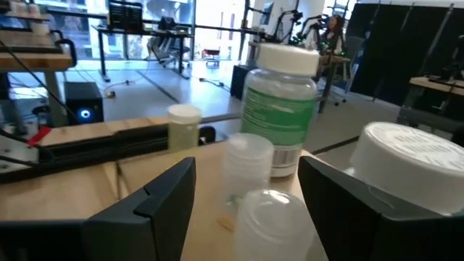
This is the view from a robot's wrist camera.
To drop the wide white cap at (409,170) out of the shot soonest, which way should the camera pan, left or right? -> left
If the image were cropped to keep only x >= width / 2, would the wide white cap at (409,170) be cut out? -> no
